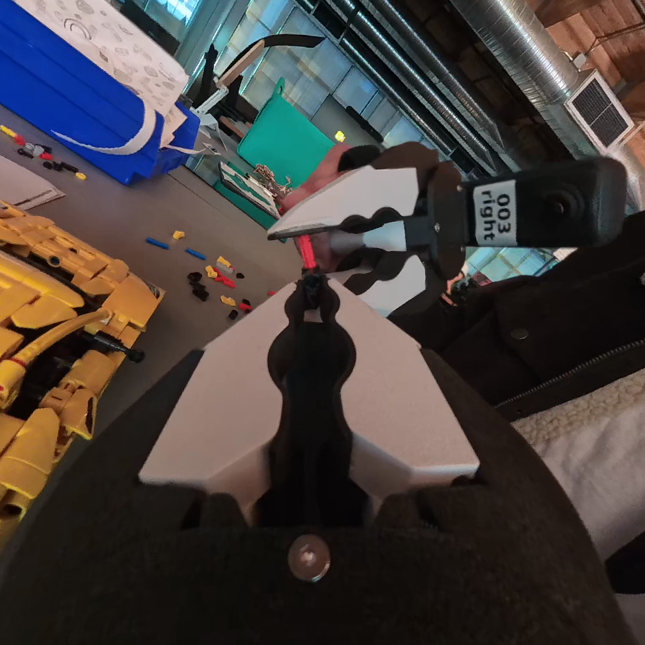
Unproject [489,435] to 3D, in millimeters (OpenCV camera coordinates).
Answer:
(34, 23, 73)

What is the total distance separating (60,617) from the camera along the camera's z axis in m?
0.04

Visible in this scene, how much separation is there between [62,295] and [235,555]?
0.14m

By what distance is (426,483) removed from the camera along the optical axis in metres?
0.07

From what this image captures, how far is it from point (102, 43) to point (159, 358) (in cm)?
48.1

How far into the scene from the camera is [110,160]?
0.41 metres

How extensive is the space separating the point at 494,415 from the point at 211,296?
0.34 meters

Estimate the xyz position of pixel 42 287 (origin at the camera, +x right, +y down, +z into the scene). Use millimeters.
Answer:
(-116, -15, 141)

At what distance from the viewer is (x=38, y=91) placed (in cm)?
37.0

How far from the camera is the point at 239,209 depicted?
722 millimetres

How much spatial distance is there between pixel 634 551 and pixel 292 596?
0.28 metres

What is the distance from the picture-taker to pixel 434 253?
0.21m

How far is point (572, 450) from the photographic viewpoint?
0.852 ft

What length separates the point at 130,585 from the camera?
0.05m

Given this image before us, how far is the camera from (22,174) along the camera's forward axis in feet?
0.99

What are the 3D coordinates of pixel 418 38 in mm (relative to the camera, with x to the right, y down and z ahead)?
(1274, -3805, 4582)

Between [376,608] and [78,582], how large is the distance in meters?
0.04
